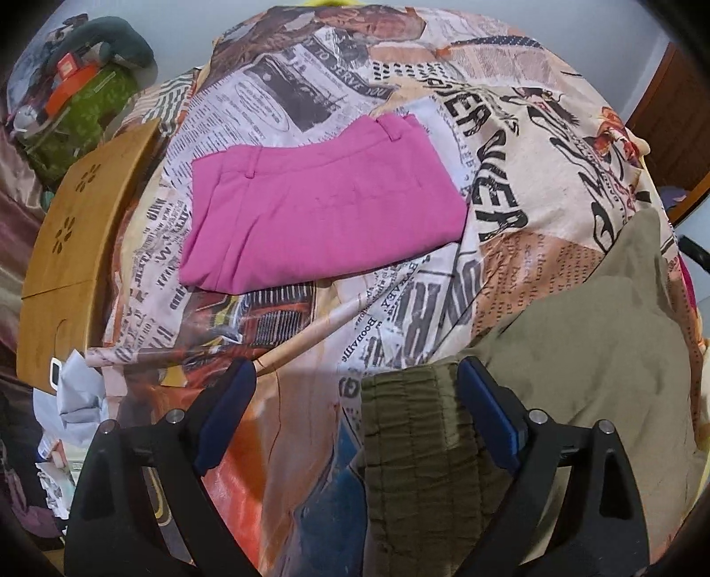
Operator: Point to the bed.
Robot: column 510, row 147
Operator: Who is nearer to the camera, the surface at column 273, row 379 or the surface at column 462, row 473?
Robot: The surface at column 462, row 473
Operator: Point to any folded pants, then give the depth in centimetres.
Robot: column 320, row 209, 23 centimeters
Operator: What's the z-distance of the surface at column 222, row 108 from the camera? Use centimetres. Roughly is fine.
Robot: 28 centimeters
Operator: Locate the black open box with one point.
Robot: Not in view
